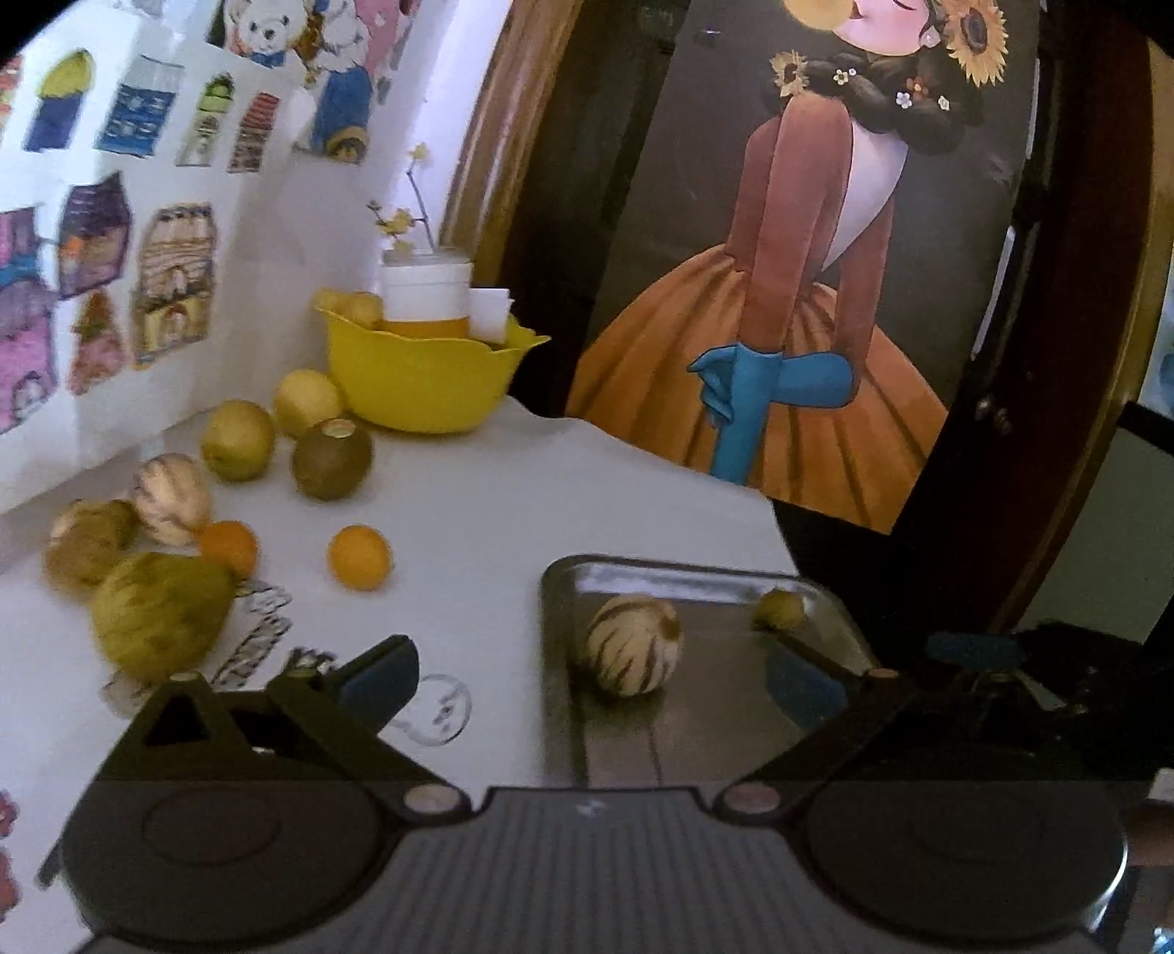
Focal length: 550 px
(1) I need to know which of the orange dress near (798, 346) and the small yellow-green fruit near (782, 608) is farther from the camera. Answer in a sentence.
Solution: In terms of distance to the camera, between the orange dress near (798, 346) and the small yellow-green fruit near (782, 608) the larger belongs to the orange dress.
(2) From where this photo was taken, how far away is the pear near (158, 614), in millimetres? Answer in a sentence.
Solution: The pear near (158, 614) sits 156 mm from the camera.
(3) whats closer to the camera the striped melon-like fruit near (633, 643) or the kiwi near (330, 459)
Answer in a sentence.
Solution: The striped melon-like fruit near (633, 643) and the kiwi near (330, 459) differ in depth, and the closer of them is the striped melon-like fruit.
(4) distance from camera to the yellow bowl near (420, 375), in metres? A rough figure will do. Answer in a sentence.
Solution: The estimated depth of the yellow bowl near (420, 375) from the camera is 0.40 m.
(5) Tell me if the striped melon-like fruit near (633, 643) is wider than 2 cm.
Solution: yes
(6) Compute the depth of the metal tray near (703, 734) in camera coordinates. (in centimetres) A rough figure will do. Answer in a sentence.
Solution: The metal tray near (703, 734) sits 25 cm from the camera.
